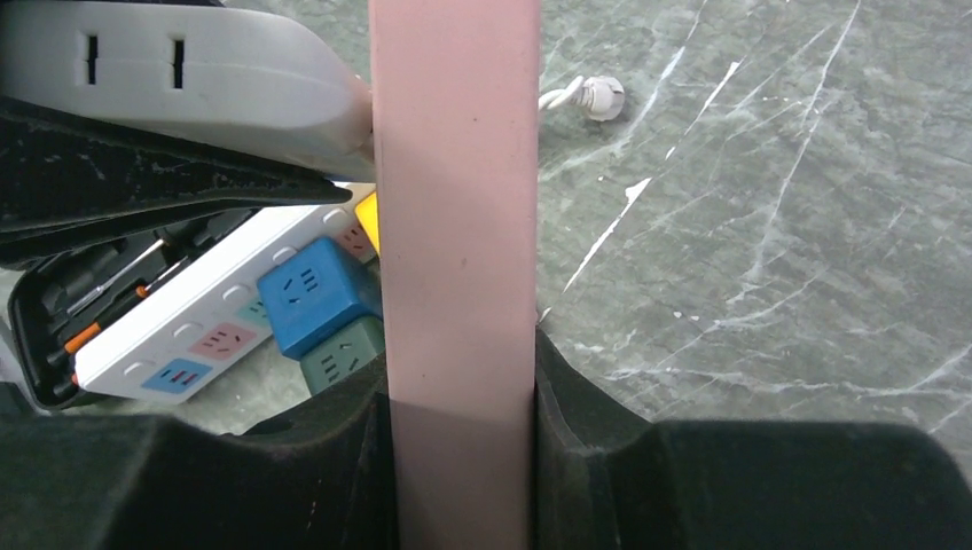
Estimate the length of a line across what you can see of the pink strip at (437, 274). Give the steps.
Actual size ≈ 2.7 cm
Edges: (383, 274), (534, 274)
Apparent size = 534 − 383 = 151 px
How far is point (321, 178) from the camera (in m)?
0.117
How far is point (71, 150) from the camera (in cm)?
7.1
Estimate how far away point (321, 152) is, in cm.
8.9
